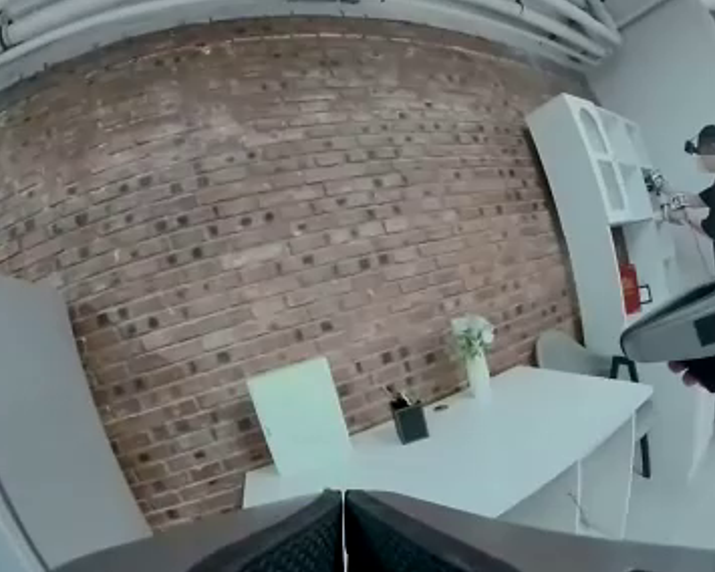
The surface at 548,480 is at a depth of 51.0 centimeters.
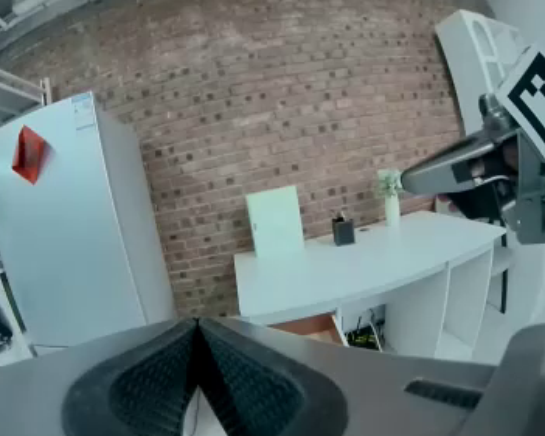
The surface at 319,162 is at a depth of 138.3 centimeters.
